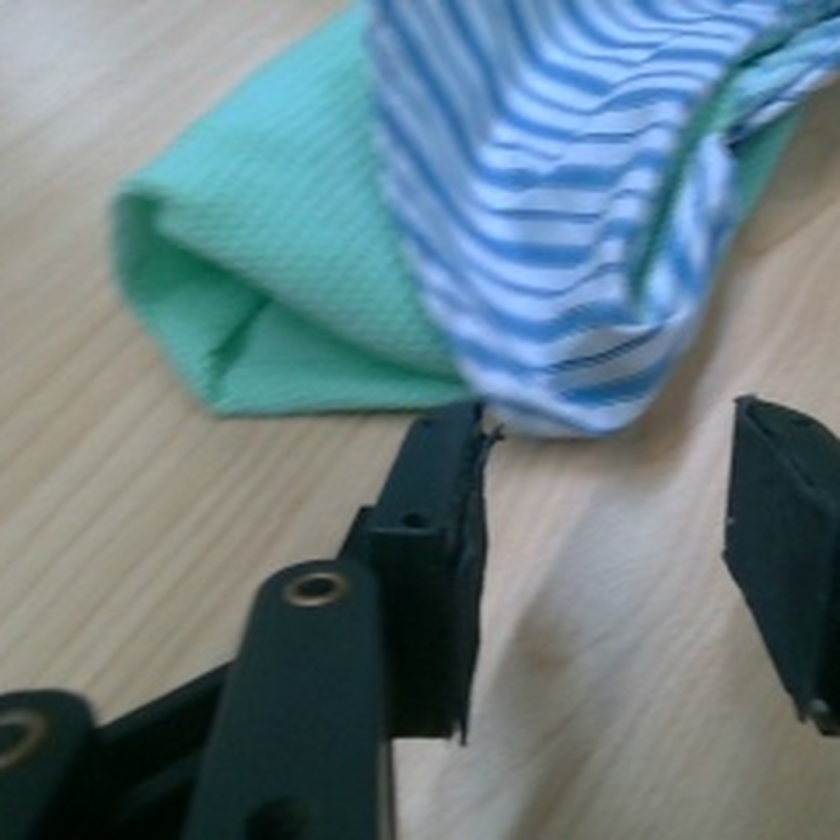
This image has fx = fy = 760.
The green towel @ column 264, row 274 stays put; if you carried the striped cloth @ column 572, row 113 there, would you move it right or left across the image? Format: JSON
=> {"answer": "left"}
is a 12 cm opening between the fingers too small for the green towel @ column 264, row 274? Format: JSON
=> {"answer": false}
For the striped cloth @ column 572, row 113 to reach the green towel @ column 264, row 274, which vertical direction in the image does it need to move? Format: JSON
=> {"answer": "down"}
